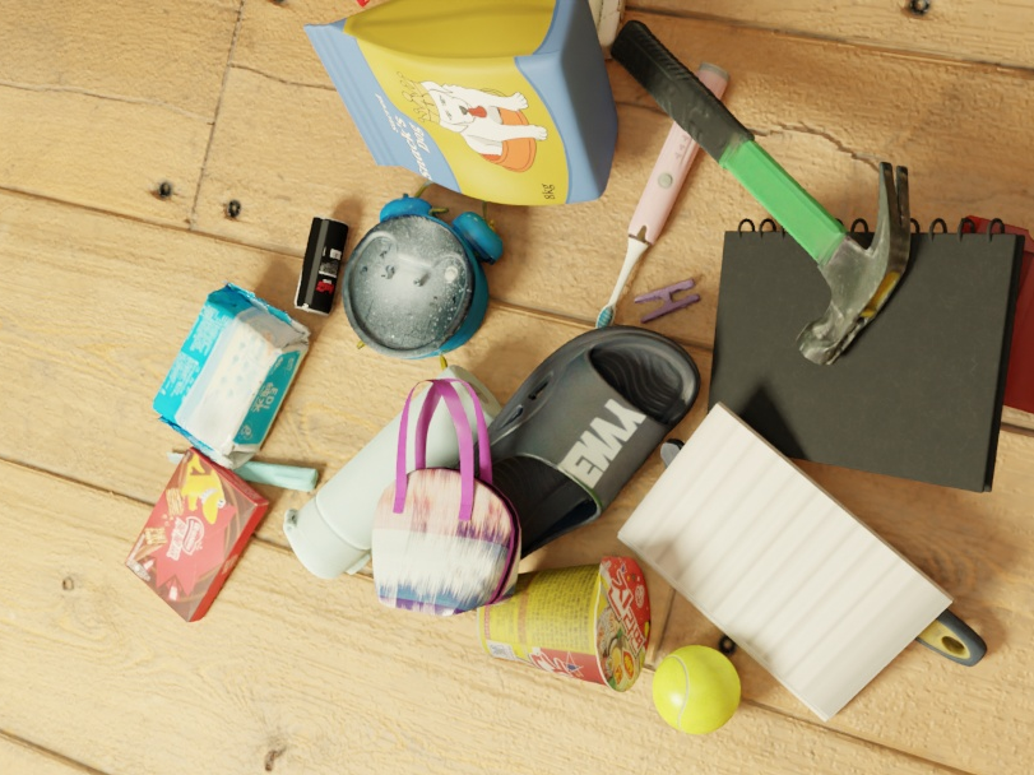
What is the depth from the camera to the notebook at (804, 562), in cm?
85.3
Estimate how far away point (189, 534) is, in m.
1.024
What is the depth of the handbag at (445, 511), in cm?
86.8
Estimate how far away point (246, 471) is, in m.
1.026
